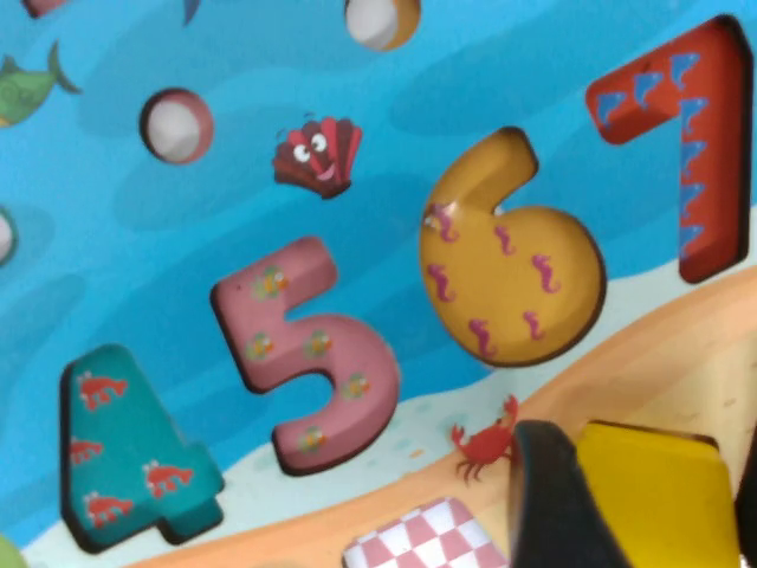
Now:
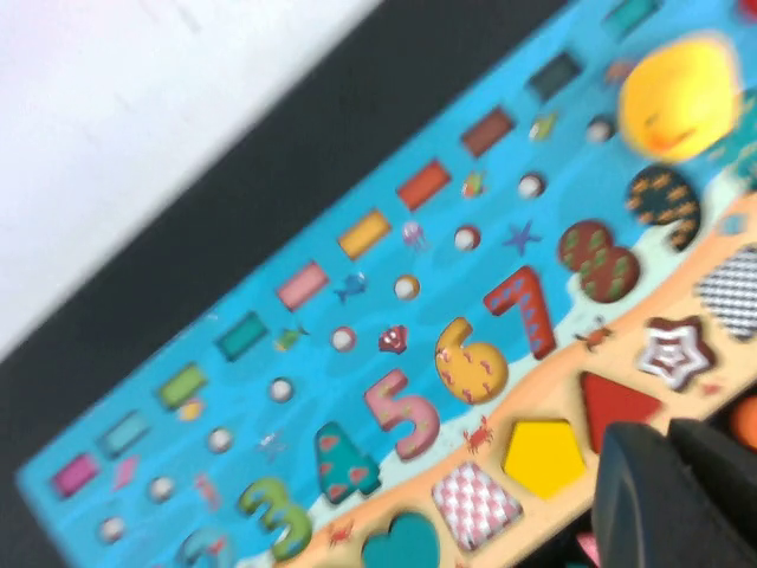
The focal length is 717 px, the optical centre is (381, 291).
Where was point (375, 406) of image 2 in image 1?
[238, 325]
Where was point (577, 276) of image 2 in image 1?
out of view
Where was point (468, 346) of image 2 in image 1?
[515, 211]
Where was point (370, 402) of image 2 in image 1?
[227, 313]
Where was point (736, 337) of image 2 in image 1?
out of view
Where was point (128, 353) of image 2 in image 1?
out of view
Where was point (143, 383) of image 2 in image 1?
out of view
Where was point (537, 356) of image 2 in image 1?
[687, 272]
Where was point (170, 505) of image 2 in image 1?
out of view
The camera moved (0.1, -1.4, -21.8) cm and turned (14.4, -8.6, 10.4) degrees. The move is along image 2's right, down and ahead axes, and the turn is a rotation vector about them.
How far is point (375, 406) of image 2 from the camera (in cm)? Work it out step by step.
Match in image 1: (238, 325)
Lens distortion: small
Corrected for the turn = (238, 325) rotated by (-14.4, 8.6, -10.4) degrees = (369, 526)
Parallax in y = 526 - 406 = 120 px
Pixels from centre = 526 - 291 = 235 px
Depth = (focal length * move down - pixels from centre * move ahead) / parallax = (717 * (-1.4) - 235 * (-21.8)) / 120 = (-1003.8 - (-5123)) / 120 = 4119.2 / 120 = 34.3 cm
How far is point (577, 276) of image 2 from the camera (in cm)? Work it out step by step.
Match in image 1: out of view, so can't triangulate
Estimated depth ~ 33.5 cm
